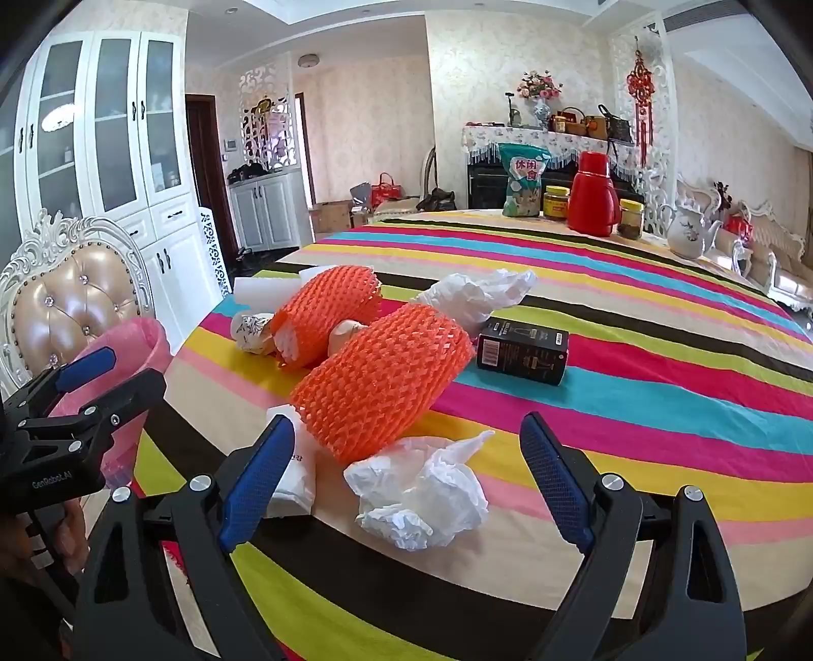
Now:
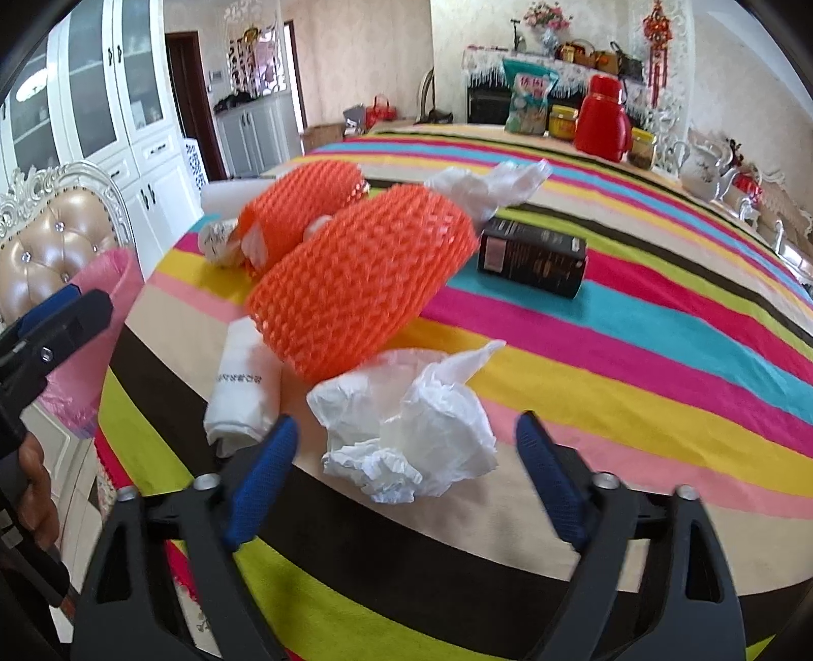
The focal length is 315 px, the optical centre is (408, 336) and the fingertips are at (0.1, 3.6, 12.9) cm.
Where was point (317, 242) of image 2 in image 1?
[349, 355]
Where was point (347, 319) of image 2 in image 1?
[374, 416]
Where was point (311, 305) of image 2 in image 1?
[346, 405]
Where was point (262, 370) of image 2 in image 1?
[302, 451]
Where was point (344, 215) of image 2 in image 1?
[369, 333]
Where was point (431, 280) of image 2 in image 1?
[437, 385]
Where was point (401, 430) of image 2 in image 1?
[417, 497]
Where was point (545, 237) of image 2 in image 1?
[533, 334]
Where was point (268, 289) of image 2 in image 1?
[309, 389]
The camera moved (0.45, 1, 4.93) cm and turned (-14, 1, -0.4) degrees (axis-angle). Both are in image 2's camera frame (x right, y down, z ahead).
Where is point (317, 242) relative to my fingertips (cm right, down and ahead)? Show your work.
Same point in image 1: (349, 355)
Lens distortion: too large to triangulate
Estimated depth: about 15.0 cm
Right of the camera: about -4.7 cm
Down from the camera: about -4.8 cm
Offset = (right, down, depth) - fingertips = (-4.7, -4.8, 15.0) - (0.1, 3.6, 12.9) = (-4.8, -8.4, 2.1) cm
Would the fingertips close on that exact spot? no
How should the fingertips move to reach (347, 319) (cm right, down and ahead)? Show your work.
Same point in image 1: (374, 416)
Lens distortion: small
With the camera's turn undone = (374, 416) rotated by (14, -1, 0.4) degrees = (369, 337)
Shift in x = 369 - 347 = 22 px
Pixels from centre = 369 - 408 = -39 px
Depth = (focal length * move right - pixels from centre * move ahead) / shift = (315 * 0.45 - (-39) * 4.93) / 22 = (141.75 - (-192.27)) / 22 = 334.02 / 22 = 15.2 cm
Right of the camera = (x - centre x) * depth / focal length = (347 - 408) * 15.2 / 315 = -2.9 cm
Down from the camera = (y - centre y) * depth / focal length = (319 - 336) * 15.2 / 315 = -0.8 cm
Offset = (right, down, depth) - fingertips = (-2.9, -0.8, 15.2) - (0.1, 3.6, 12.9) = (-3.0, -4.4, 2.3) cm
Would the fingertips close on that exact spot? no
